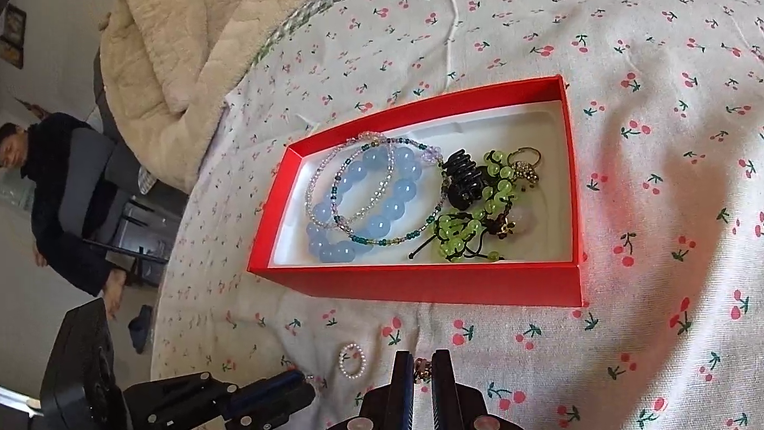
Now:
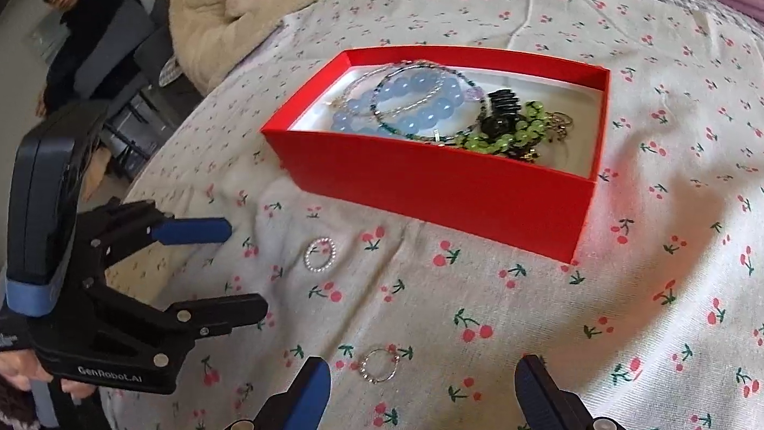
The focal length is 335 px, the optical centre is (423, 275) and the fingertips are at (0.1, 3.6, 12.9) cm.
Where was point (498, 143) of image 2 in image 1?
[470, 224]
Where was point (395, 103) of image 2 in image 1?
[358, 199]
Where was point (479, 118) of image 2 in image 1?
[443, 189]
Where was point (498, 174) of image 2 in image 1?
[482, 275]
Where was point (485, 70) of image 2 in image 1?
[431, 122]
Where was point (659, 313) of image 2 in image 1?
[676, 344]
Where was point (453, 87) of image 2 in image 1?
[407, 158]
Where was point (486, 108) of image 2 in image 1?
[447, 177]
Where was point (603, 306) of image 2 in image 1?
[622, 343]
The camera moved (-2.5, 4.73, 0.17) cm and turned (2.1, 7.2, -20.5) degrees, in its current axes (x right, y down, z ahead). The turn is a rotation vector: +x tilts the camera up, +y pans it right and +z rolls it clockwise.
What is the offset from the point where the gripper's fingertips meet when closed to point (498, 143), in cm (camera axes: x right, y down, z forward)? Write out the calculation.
Match in image 1: (470, 224)
Lens distortion: too large to triangulate
Depth by eye ≈ 13.5 cm
Right of the camera ≈ 3.2 cm
Down from the camera ≈ -5.8 cm
From the fingertips = (right, down, depth) - fingertips = (3.2, -5.8, 13.5) - (0.1, 3.6, 12.9) = (3.1, -9.4, 0.6) cm
Would the fingertips close on that exact spot? no
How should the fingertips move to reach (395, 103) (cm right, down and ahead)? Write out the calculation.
Match in image 1: (358, 199)
Lens distortion: too large to triangulate
Depth by eye ≈ 17.7 cm
Right of the camera ≈ -1.6 cm
Down from the camera ≈ -10.1 cm
From the fingertips = (right, down, depth) - fingertips = (-1.6, -10.1, 17.7) - (0.1, 3.6, 12.9) = (-1.7, -13.7, 4.8) cm
Would the fingertips close on that exact spot? no
